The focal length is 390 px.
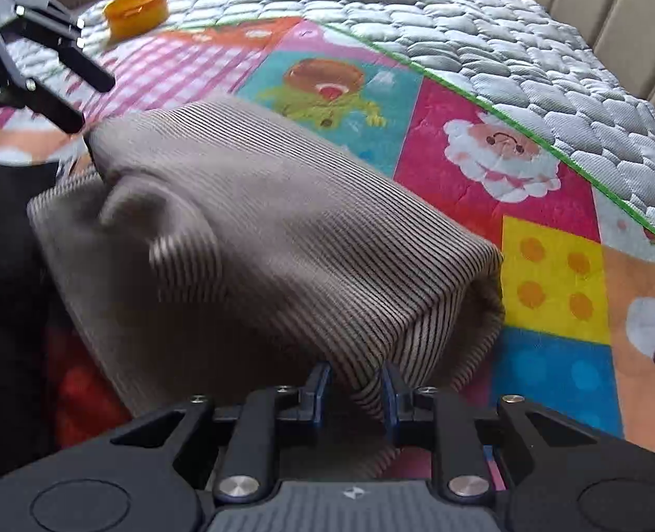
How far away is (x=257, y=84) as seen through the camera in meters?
0.402

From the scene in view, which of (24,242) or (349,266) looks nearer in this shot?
(349,266)

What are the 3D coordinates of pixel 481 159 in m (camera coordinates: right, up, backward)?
(0.143, 0.102, -0.337)

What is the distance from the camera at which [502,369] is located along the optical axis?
0.229 meters

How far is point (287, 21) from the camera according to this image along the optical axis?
50.2 cm

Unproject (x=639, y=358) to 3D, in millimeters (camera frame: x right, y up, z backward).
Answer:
(234, -68, -219)

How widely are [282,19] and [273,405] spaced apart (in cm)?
58.8

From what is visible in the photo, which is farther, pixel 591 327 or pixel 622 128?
pixel 622 128

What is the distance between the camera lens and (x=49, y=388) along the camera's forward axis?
0.717ft

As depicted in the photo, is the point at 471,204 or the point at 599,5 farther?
the point at 599,5

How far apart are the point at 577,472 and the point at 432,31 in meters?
0.607

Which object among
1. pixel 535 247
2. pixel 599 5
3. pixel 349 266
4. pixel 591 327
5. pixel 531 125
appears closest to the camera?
pixel 349 266

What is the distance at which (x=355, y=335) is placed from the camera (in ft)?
0.481

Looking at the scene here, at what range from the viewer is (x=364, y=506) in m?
0.051

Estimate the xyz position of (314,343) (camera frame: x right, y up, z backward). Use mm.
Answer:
(-5, -29, -147)

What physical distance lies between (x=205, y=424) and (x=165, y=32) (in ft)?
1.969

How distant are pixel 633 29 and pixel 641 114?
0.198 meters

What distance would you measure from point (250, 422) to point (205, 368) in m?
0.116

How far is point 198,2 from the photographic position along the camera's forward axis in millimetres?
616

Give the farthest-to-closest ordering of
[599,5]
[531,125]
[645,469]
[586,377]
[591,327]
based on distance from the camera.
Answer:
[599,5], [531,125], [591,327], [586,377], [645,469]

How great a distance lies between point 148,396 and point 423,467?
0.466 ft

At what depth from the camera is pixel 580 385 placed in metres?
0.214

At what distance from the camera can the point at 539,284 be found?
26.5cm
